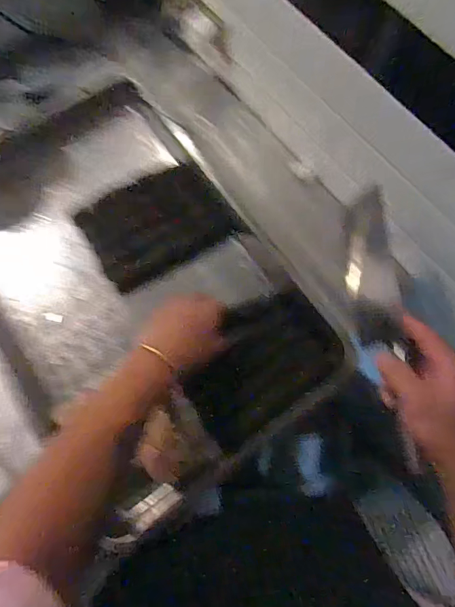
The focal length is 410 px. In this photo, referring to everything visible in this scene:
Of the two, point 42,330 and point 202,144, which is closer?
point 42,330

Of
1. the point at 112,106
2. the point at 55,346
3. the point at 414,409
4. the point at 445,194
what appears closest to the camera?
the point at 414,409

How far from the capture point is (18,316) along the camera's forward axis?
580 mm

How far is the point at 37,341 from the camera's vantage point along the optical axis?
58.0cm

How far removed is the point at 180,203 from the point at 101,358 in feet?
0.842

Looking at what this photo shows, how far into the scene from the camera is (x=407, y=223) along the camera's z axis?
55.1 centimetres

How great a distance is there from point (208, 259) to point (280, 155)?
0.225 m

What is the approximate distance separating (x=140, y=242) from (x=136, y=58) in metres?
0.374

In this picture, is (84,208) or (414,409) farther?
(84,208)

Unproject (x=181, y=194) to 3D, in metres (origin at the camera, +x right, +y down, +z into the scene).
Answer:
(-0.069, -0.165, 0.613)

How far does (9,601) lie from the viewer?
0.253 meters

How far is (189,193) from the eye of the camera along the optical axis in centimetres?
61.1

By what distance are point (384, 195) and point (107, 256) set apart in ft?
1.336

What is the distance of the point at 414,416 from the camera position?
0.430 meters

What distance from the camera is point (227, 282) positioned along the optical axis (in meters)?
0.594

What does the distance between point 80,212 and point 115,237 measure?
0.235 feet

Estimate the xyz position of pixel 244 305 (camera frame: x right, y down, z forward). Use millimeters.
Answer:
(25, 3, 583)

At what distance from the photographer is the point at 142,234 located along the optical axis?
0.608 meters

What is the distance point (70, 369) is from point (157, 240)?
22.3 centimetres

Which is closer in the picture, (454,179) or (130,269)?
(454,179)

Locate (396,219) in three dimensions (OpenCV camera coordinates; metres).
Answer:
(0.235, -0.116, 0.561)

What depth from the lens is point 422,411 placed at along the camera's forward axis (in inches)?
16.47

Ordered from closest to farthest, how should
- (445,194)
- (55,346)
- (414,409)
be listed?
(414,409)
(445,194)
(55,346)
